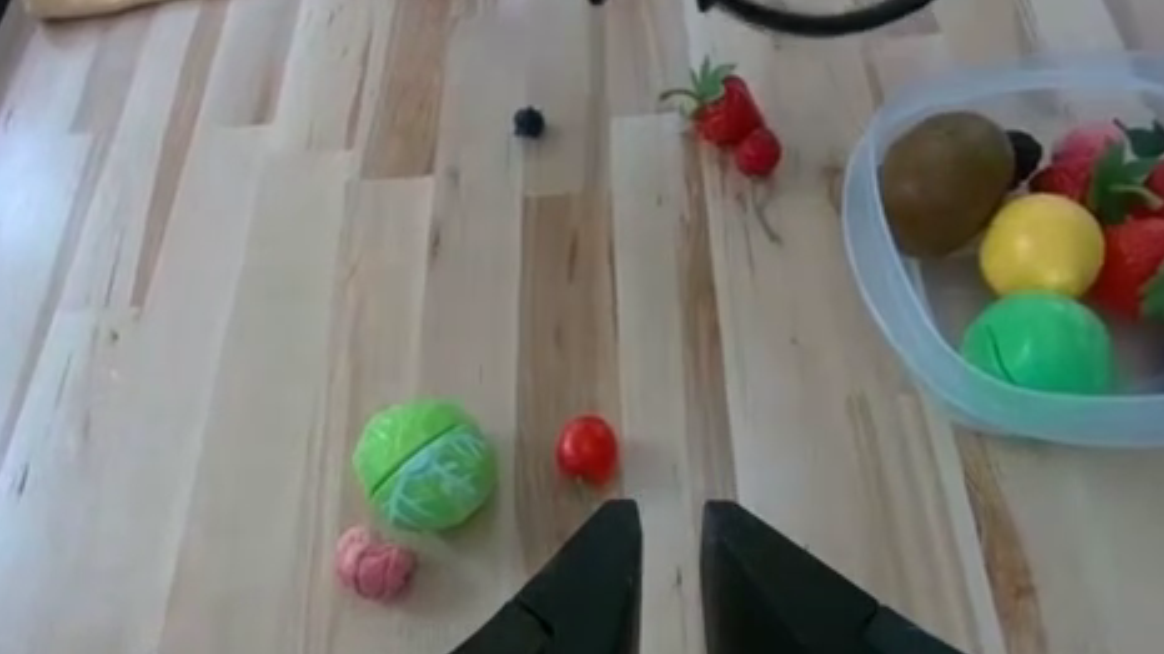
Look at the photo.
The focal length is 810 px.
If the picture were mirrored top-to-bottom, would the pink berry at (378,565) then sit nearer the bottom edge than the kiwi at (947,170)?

no

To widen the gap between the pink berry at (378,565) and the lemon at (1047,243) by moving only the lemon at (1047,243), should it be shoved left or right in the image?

right

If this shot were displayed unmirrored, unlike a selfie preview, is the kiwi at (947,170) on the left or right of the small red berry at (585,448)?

right

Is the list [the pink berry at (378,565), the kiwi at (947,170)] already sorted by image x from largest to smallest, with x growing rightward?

no

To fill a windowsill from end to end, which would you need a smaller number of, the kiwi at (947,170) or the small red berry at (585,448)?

the kiwi

